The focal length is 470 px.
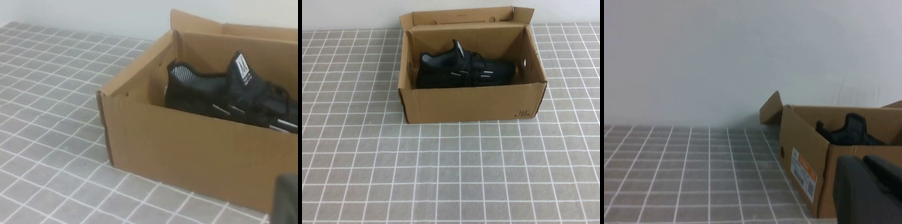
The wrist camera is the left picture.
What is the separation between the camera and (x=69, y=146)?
75.0 centimetres

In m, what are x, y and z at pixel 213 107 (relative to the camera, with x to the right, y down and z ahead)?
(0.092, -0.006, 0.677)

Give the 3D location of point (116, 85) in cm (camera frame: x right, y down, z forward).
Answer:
(-4.5, -3.6, 64.5)

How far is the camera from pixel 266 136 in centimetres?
51.2

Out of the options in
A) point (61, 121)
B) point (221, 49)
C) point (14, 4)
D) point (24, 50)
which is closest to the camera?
point (221, 49)

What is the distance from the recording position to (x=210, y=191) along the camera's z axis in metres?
0.606

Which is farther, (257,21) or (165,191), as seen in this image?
(257,21)

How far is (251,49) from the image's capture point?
2.318 ft

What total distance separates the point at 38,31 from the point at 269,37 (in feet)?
1.968

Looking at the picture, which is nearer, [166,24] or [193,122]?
[193,122]

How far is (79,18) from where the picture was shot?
3.739 feet

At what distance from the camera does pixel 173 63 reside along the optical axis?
0.720 metres

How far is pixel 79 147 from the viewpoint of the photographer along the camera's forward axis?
74.5 cm

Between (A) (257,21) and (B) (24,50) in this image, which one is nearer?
(A) (257,21)

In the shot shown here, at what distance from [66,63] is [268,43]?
1.569 ft

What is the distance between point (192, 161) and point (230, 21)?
1.389 feet

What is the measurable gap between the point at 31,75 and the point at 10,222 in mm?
439

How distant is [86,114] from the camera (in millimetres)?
826

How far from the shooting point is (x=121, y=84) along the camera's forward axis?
2.140 feet

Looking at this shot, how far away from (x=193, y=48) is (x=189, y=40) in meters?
0.014

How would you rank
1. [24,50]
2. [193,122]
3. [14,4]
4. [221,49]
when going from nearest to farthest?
[193,122]
[221,49]
[24,50]
[14,4]

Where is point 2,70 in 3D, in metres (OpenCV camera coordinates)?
(-0.321, -0.091, 1.028)

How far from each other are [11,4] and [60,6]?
0.565ft
